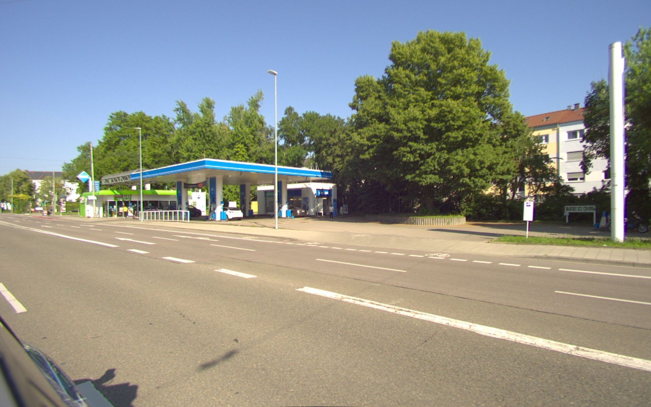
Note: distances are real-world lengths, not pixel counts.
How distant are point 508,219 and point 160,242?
3129cm

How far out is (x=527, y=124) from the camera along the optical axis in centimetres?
2803

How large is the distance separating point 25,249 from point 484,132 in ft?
87.2

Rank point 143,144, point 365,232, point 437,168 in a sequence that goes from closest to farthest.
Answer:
point 365,232
point 437,168
point 143,144

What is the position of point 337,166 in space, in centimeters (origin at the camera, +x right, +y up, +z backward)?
(268, 542, -5275)

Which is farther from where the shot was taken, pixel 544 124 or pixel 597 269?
pixel 544 124

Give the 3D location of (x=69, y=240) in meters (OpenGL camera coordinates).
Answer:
(-12.05, -1.81, -16.25)

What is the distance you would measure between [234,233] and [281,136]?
140 ft

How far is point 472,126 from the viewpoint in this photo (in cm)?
2355

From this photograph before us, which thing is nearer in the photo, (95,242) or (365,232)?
(95,242)

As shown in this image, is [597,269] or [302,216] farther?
[302,216]

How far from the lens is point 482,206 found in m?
36.6

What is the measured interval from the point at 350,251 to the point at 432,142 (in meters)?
15.8

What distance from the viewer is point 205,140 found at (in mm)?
63397

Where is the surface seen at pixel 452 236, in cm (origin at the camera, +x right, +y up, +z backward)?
(660, -166, -1696)

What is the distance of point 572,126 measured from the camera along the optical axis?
45.4 meters

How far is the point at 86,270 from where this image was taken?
8316 mm

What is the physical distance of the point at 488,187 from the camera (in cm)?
2573

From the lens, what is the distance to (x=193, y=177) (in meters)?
36.6

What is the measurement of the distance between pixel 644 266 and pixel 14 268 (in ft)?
53.4

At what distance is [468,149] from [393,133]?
8.31 m

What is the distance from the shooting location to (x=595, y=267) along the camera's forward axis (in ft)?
28.8

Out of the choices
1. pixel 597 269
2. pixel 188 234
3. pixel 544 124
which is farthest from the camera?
pixel 544 124
